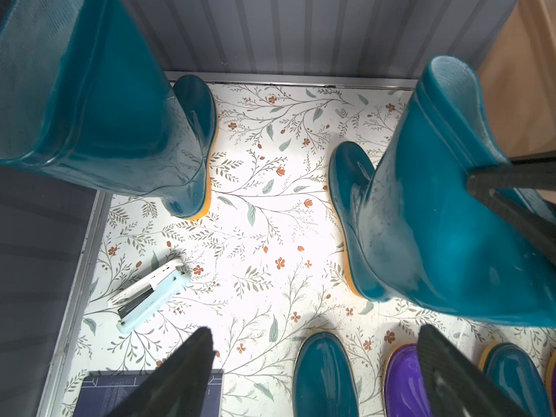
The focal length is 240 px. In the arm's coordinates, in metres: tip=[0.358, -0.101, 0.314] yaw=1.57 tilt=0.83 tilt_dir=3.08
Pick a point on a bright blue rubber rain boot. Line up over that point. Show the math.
Bright blue rubber rain boot: pixel (324, 393)
Going straight down, the gripper lands at: (301, 306)
Gap right in the picture ~ 0.029 m
Gap up in the picture ~ -0.092 m
Picture right, in the arm's axes = (cos(yaw), sin(yaw)) = (cos(1.57), sin(1.57)) = (0.001, 1.000)
Picture up, in the arm's axes = (-sin(yaw), cos(yaw)) = (-1.000, 0.001)
Move = gap right * picture right + gap up * picture up = 0.029 * (0.001, 1.000) + (-0.092) * (-1.000, 0.001) = (0.092, 0.029) m
Target = tip + move = (0.358, -0.101) + (0.092, 0.029) = (0.450, -0.072) m
Distance to move = sqrt(0.092**2 + 0.029**2) = 0.096 m
Lined up before the move (within 0.02 m)? 0.096 >= 0.02, so no
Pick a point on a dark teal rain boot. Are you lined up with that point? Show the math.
Dark teal rain boot: pixel (85, 117)
Going straight down, the gripper lands at: (301, 306)
Gap right in the picture ~ -0.155 m
Gap up in the picture ~ 0.123 m
Picture right, in the arm's axes = (cos(yaw), sin(yaw)) = (cos(1.57), sin(1.57)) = (0.001, 1.000)
Picture up, in the arm's axes = (-sin(yaw), cos(yaw)) = (-1.000, 0.001)
Move = gap right * picture right + gap up * picture up = -0.155 * (0.001, 1.000) + 0.123 * (-1.000, 0.001) = (-0.123, -0.155) m
Target = tip + move = (0.358, -0.101) + (-0.123, -0.155) = (0.235, -0.256) m
Distance to move = sqrt((-0.123)**2 + (-0.155)**2) = 0.198 m
Lined up (within 0.02 m)? 0.198 >= 0.02, so no
